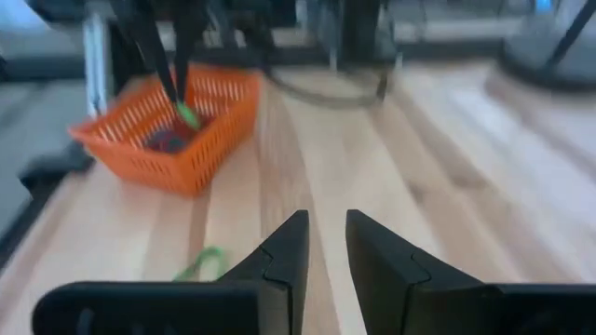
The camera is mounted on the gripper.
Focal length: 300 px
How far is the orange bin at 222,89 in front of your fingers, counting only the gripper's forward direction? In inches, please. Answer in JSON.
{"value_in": 10.1}
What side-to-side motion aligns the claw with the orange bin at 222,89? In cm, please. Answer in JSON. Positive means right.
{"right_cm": -9.9}
